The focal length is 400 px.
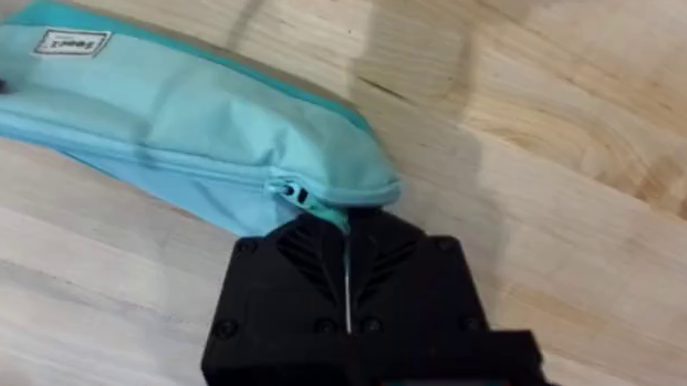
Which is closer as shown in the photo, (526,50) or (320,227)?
(320,227)

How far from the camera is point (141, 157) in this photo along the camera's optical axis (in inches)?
7.32

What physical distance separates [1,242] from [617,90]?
43.1 cm

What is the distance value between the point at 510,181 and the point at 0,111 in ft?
0.918

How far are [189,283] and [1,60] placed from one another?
0.181m

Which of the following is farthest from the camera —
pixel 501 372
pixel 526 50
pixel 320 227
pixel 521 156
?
pixel 521 156

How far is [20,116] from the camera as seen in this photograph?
18.6 cm

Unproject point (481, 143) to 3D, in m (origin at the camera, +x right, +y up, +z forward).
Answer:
(0.088, 0.032, 0.256)

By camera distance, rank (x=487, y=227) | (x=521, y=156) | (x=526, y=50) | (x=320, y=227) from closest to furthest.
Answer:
(x=320, y=227), (x=526, y=50), (x=521, y=156), (x=487, y=227)

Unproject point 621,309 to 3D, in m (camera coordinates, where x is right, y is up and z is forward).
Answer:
(0.208, -0.087, 0.304)

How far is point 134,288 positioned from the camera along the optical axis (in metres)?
0.312

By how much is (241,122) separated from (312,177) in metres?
0.043

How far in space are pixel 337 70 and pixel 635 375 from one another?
34.0 centimetres

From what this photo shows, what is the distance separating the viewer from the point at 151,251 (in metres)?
0.298

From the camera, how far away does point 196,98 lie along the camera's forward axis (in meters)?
0.194

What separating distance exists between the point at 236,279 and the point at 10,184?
9.08 inches

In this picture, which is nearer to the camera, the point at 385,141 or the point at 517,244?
the point at 385,141

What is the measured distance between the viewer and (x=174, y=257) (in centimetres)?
29.9

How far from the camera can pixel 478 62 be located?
9.28 inches

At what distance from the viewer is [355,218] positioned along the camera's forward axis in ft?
0.615

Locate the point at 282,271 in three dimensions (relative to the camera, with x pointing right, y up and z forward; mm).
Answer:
(-23, -30, 156)

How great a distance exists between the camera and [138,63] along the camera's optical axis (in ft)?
0.659

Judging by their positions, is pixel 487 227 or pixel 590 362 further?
pixel 590 362
